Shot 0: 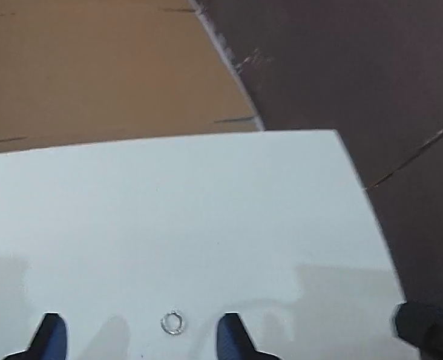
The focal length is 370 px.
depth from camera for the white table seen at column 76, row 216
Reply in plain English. The white table seen at column 76, row 216 lies at roughly 20.0 cm from the camera.
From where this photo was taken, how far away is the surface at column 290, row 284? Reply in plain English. Measured from the camera, the surface at column 290, row 284 is 23.6 cm away.
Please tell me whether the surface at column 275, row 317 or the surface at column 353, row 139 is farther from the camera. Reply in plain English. Between the surface at column 275, row 317 and the surface at column 353, row 139, the one lying at greater depth is the surface at column 353, row 139.
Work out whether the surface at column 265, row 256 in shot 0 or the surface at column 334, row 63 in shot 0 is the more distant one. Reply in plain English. Of the pair the surface at column 265, row 256 in shot 0 and the surface at column 334, row 63 in shot 0, the one farther out is the surface at column 334, row 63 in shot 0.
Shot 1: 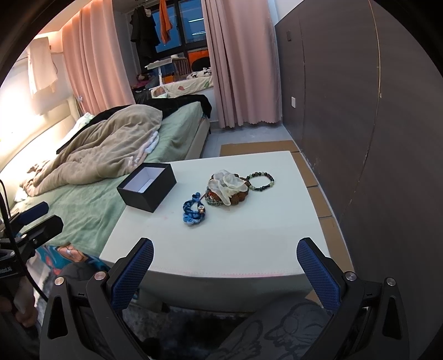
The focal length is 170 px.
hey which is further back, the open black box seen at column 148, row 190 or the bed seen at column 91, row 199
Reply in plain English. For the open black box seen at column 148, row 190 versus the bed seen at column 91, row 199, the deeper object is the bed.
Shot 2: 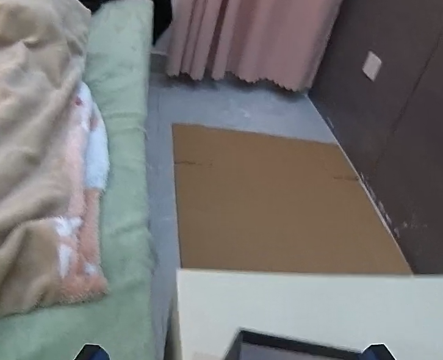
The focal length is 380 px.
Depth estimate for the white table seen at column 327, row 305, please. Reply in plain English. The estimated depth of the white table seen at column 327, row 305 from the camera is 31.6 cm.
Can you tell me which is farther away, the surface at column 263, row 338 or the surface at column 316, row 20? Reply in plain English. Between the surface at column 263, row 338 and the surface at column 316, row 20, the one lying at greater depth is the surface at column 316, row 20.
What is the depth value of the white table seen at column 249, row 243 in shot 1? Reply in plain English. From where the picture was taken, the white table seen at column 249, row 243 in shot 1 is about 27.4 cm away.
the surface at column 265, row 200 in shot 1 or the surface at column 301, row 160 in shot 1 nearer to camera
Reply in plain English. Depth-wise, of the surface at column 265, row 200 in shot 1 and the surface at column 301, row 160 in shot 1, the nearer is the surface at column 265, row 200 in shot 1.
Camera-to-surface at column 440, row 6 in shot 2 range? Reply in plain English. The picture puts the surface at column 440, row 6 in shot 2 at a depth of 97.1 cm.
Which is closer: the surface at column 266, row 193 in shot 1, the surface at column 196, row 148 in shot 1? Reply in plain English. When the surface at column 266, row 193 in shot 1 and the surface at column 196, row 148 in shot 1 are compared by distance to the camera, the closer is the surface at column 266, row 193 in shot 1.
